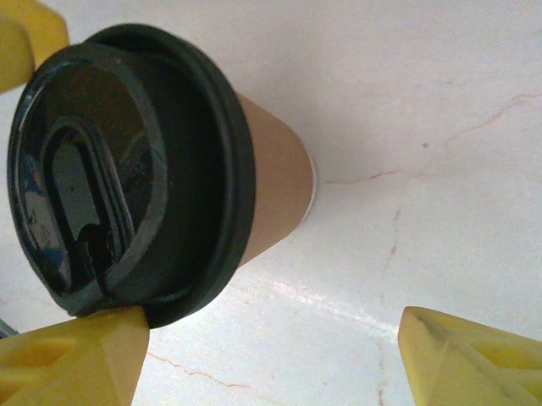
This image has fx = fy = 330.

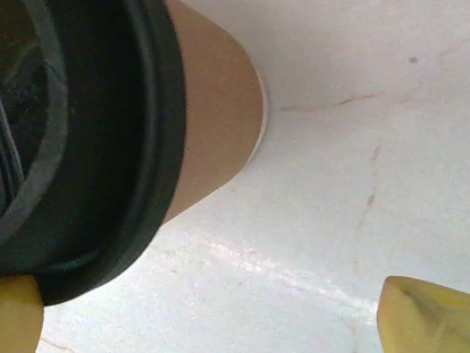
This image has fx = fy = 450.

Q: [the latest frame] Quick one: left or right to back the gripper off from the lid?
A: right
